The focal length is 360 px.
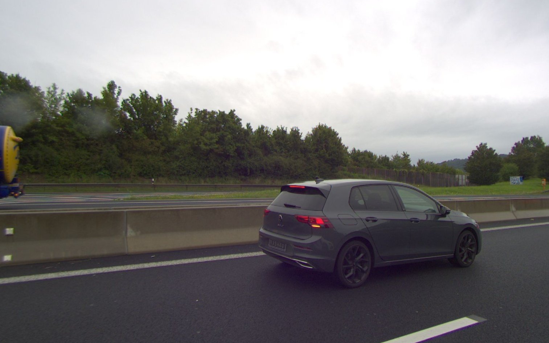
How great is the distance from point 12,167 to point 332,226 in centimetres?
1468

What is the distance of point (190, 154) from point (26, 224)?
44.1 metres

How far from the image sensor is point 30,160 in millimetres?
14334

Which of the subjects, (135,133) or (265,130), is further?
(265,130)

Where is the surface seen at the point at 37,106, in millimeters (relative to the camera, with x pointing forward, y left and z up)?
(39877, 26622, 7021)

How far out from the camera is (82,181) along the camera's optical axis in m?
35.2

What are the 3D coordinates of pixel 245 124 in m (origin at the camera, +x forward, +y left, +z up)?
(58.59, 4.74, 7.33)

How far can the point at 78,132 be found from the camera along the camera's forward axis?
39.6 metres

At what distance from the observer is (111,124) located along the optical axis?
138ft

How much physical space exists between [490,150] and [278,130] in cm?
3840

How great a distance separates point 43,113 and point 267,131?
33.0 metres

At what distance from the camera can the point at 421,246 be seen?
221 inches

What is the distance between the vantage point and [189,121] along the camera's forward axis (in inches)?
1953

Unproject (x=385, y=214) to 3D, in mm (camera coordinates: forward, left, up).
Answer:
(5278, -1627, -611)

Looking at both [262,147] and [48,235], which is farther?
[262,147]

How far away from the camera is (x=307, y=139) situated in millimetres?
66484

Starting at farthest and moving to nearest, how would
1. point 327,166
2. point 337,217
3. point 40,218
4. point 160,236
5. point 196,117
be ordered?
point 327,166, point 196,117, point 160,236, point 40,218, point 337,217

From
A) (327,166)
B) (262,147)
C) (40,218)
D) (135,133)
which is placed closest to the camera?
(40,218)

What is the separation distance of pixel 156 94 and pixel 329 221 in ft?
160

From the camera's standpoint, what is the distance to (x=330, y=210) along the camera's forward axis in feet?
15.5

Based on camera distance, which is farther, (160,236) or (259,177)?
(259,177)

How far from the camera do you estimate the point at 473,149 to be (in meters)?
67.7

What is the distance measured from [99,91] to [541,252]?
46734mm
